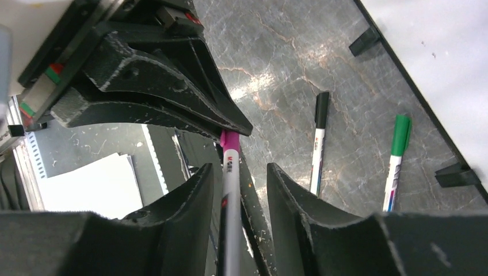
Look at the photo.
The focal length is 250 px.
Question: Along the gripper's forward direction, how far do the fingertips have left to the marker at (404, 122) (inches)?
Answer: 3.4

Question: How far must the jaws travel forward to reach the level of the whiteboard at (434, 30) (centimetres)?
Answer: 10.9

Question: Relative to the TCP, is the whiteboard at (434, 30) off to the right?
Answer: yes

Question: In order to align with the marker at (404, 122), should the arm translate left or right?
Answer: right

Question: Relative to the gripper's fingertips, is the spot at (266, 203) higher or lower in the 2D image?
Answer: lower

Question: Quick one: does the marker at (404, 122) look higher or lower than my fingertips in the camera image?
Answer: higher

